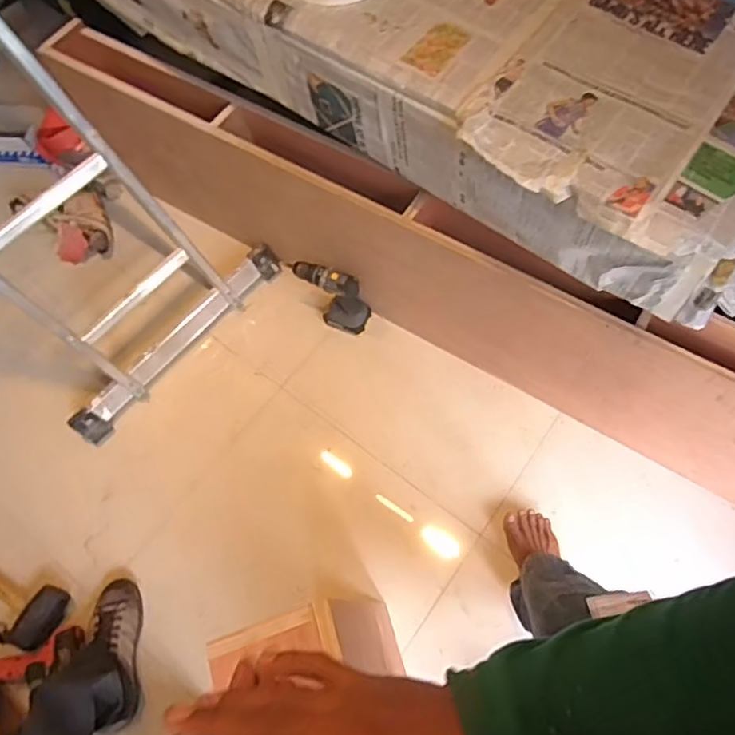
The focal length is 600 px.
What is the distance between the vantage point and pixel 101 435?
4.885 feet

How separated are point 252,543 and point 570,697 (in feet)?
3.653

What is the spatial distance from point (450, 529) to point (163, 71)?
1.183m

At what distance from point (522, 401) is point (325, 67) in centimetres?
84.7

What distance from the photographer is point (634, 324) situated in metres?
0.944

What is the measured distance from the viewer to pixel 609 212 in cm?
71.2

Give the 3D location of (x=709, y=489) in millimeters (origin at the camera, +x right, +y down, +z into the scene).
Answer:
(739, 260, 1222)

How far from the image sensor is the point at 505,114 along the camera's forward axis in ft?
2.580

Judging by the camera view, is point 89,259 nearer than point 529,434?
No

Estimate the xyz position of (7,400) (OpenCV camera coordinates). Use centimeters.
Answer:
(-86.0, 7.3, 156.7)

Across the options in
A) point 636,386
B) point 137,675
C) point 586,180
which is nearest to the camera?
point 586,180

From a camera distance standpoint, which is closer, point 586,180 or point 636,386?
point 586,180

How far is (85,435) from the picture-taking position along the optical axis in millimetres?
1477

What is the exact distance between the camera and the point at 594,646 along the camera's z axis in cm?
35.7

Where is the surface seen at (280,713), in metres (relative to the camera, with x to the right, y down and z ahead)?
(-0.049, 0.206, 0.379)

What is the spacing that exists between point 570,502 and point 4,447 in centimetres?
133.2

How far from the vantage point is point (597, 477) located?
1318 millimetres

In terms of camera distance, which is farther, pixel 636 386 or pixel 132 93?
pixel 132 93

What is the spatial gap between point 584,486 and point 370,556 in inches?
19.75

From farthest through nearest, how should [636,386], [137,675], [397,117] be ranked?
[137,675], [636,386], [397,117]

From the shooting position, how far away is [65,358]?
1.601 metres

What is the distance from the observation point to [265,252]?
157.1 centimetres

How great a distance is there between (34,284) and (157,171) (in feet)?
1.523
